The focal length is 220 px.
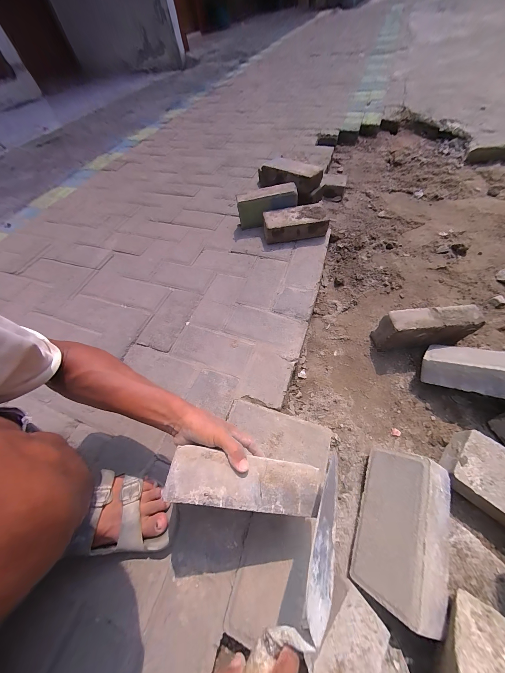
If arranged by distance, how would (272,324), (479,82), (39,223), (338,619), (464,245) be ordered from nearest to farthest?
1. (338,619)
2. (272,324)
3. (464,245)
4. (39,223)
5. (479,82)

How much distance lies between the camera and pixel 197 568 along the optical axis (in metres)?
0.354

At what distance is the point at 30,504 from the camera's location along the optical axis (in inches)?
4.73

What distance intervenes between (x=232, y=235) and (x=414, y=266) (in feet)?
2.038

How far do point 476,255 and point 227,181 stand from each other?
0.988 meters

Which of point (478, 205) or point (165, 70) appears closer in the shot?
point (478, 205)

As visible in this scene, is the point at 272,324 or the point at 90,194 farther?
the point at 90,194

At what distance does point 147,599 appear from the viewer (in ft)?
1.115

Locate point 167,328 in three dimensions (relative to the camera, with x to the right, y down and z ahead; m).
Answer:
(-0.233, -0.021, 0.608)

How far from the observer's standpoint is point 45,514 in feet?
0.413

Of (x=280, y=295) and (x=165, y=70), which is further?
(x=165, y=70)

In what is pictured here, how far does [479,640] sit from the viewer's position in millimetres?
256

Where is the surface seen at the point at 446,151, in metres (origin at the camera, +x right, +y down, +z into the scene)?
(0.889, -0.852, 1.019)

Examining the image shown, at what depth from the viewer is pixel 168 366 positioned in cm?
55.6

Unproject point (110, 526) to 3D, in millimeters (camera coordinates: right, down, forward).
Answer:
(-228, 304, 355)

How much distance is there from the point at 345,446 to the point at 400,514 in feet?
0.444

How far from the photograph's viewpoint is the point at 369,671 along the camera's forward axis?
276 millimetres

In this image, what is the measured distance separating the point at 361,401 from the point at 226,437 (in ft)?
1.195

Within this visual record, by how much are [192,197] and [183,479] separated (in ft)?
3.509

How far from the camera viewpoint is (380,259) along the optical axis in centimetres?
74.1

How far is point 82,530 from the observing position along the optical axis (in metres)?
0.337

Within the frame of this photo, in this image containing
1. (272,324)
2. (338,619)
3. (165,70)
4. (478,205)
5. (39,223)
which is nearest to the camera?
(338,619)

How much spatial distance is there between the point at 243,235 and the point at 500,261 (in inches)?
31.71
